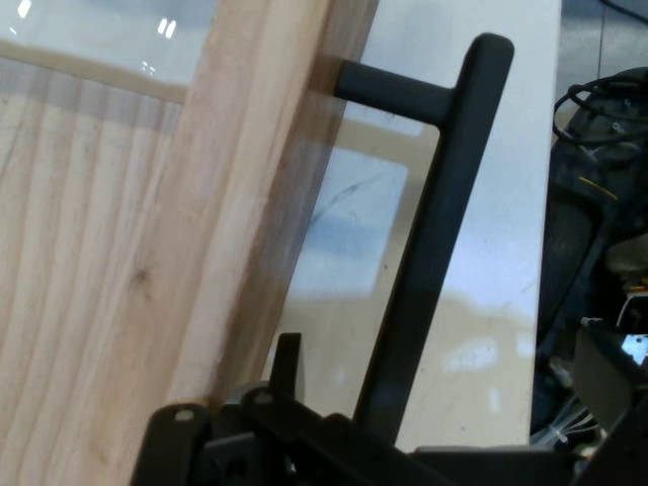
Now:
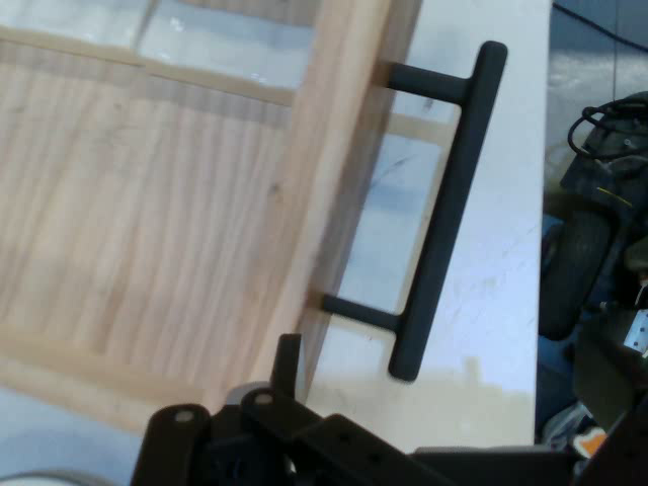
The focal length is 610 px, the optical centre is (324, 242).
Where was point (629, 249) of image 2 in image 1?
[612, 249]
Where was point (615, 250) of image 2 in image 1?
[597, 249]
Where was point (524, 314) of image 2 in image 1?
[519, 408]
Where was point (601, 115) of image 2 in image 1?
[588, 94]
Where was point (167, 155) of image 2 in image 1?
[21, 173]
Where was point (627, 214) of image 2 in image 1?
[611, 208]
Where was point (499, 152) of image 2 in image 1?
[488, 179]
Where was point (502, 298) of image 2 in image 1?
[489, 385]
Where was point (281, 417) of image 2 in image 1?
on the gripper
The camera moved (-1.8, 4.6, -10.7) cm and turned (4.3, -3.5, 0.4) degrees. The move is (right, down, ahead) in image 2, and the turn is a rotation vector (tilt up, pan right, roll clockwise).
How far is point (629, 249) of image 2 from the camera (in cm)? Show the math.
Same point in image 1: (612, 249)
Lens distortion: small
With the camera's turn undone = (612, 249) rotated by (-4.3, 3.5, -0.4) degrees = (660, 294)
Disparity in y = 294 - 249 = 45 px
Pixels from centre = 294 - 242 = 52 px
Depth = (focal length × move down - pixels from centre × move ahead) / disparity = (610 × 4.6 - 52 × (-10.7)) / 45 = (2806 - (-556.4)) / 45 = 3362.4 / 45 = 74.7 cm
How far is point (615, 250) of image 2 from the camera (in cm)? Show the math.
Same point in image 1: (597, 249)
Lens distortion: small
With the camera's turn undone = (597, 249) rotated by (-4.3, 3.5, -0.4) degrees = (644, 294)
Disparity in y = 294 - 250 = 44 px
Pixels from centre = 294 - 242 = 52 px
Depth = (focal length × move down - pixels from centre × move ahead) / disparity = (610 × 4.6 - 52 × (-10.7)) / 44 = (2806 - (-556.4)) / 44 = 3362.4 / 44 = 76.4 cm
